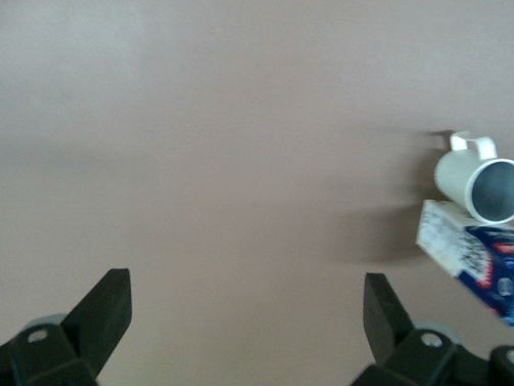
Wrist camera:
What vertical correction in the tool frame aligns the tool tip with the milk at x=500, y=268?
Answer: Move 9.4 cm down.
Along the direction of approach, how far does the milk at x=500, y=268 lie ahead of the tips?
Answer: 25.3 cm from the fingertips.
